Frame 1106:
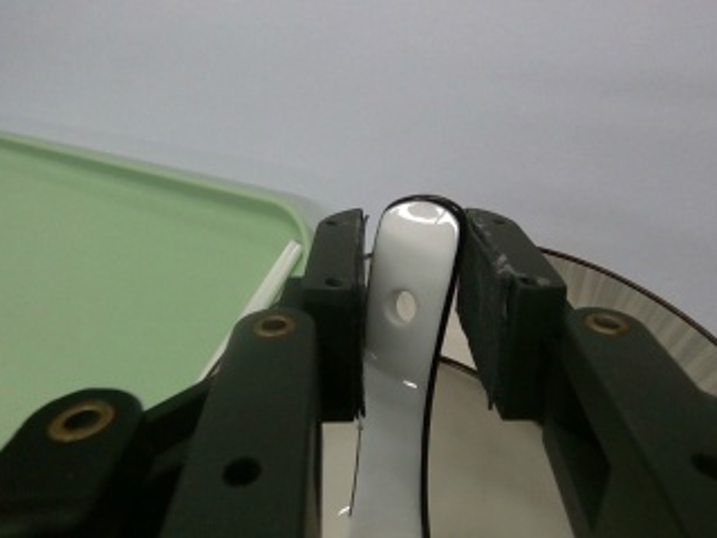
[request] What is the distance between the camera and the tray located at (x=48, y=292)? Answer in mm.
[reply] 267 mm.
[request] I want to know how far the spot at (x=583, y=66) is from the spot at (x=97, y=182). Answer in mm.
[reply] 262 mm.
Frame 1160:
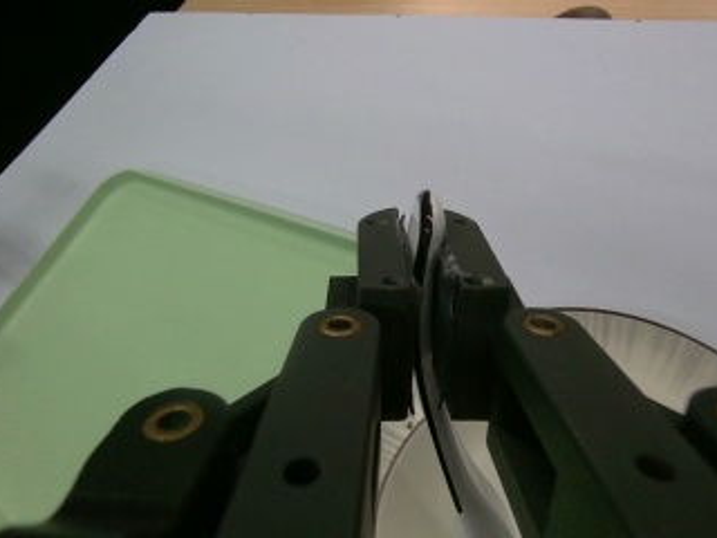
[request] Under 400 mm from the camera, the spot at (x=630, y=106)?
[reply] Yes.
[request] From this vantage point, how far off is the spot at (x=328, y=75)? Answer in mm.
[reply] 431 mm.
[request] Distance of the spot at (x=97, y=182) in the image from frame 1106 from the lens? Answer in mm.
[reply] 289 mm.
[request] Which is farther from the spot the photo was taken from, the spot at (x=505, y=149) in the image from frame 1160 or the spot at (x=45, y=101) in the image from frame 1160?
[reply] The spot at (x=45, y=101) in the image from frame 1160.
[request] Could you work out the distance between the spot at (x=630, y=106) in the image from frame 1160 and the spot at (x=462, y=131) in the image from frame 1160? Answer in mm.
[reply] 105 mm.
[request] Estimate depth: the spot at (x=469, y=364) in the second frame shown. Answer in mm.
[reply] 83 mm.
